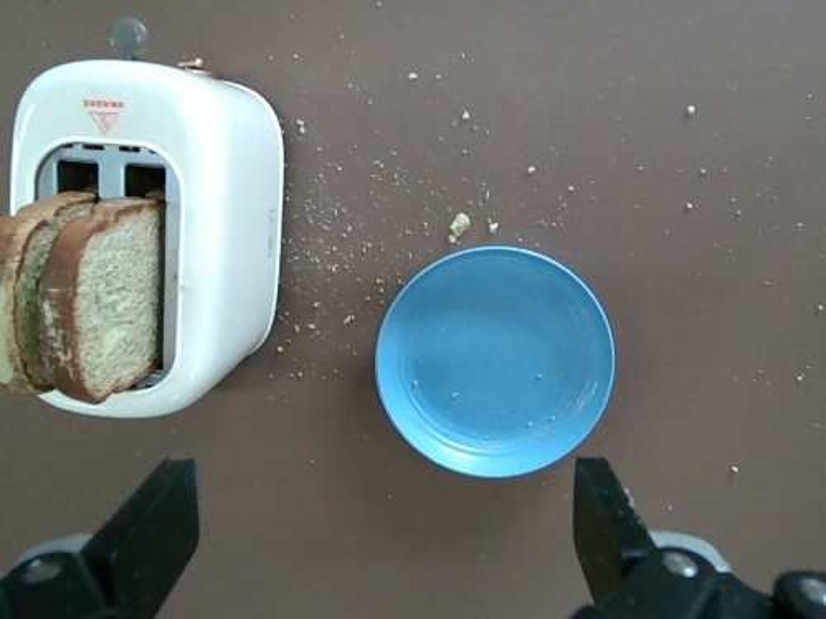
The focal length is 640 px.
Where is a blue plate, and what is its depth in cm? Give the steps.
Location: (494, 354)
Endpoints: (377, 361), (613, 361)
Span in pixels = 613 - 377 = 236 px
Actual span ≈ 19.5 cm
Depth = focal length · actual span / span in pixels = 640 · 19.5 / 236 = 52.9 cm
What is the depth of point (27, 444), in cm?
56.6
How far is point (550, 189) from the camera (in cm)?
53.4
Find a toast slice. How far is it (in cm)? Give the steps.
Location: (20, 238)
Endpoints: (3, 383), (46, 198)
Span in pixels = √((46 - 3)² + (383 - 198)²) = 190 px
Actual span ≈ 9.9 cm
Depth = focal length · actual span / span in pixels = 640 · 9.9 / 190 = 33.3 cm
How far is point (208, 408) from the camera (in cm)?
56.0
